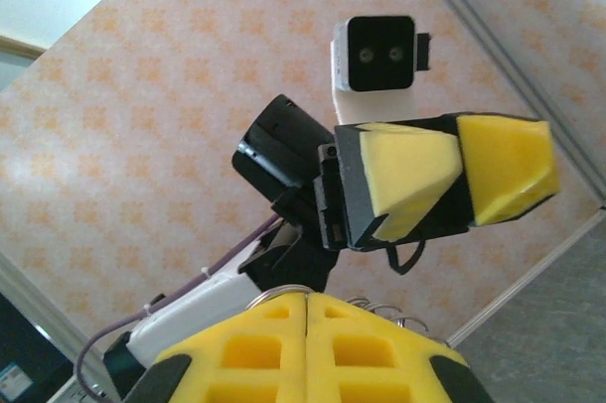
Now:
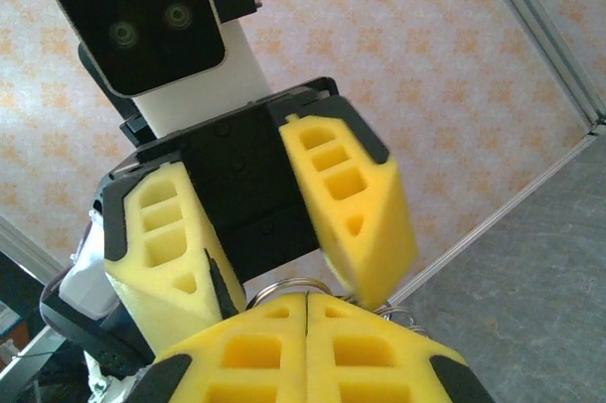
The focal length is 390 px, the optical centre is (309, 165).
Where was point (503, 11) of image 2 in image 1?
[507, 92]
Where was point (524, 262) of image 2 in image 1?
[542, 342]
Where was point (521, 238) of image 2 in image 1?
[538, 315]
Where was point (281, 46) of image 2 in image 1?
hidden
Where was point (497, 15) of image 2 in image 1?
[502, 95]
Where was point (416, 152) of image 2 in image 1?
hidden
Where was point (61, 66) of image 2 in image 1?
[98, 139]
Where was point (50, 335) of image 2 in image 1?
out of view
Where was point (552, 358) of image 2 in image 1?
out of view
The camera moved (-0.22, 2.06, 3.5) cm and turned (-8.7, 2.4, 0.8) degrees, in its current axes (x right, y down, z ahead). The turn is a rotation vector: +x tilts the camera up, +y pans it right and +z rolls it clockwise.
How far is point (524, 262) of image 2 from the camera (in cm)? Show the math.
Same point in image 1: (542, 342)
Lens distortion: small
Corrected for the turn = (542, 342) rotated by (8.7, -2.4, -0.8) degrees = (511, 269)
Parallax in x = 511 - 524 = -13 px
Pixels from centre = 511 - 309 = 202 px
Depth = (focal length × move right - pixels from centre × move ahead) / parallax = (390 × (-0.22) - 202 × 3.5) / (-13) = (-85.8 - 707) / (-13) = -792.8 / (-13) = 61.0 cm
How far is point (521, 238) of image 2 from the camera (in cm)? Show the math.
Same point in image 1: (538, 315)
Lens distortion: small
Corrected for the turn = (538, 315) rotated by (8.7, -2.4, -0.8) degrees = (509, 245)
Parallax in x = 509 - 521 = -12 px
Pixels from centre = 509 - 309 = 200 px
Depth = (focal length × move right - pixels from centre × move ahead) / parallax = (390 × (-0.22) - 200 × 3.5) / (-12) = (-85.8 - 700) / (-12) = -785.8 / (-12) = 65.5 cm
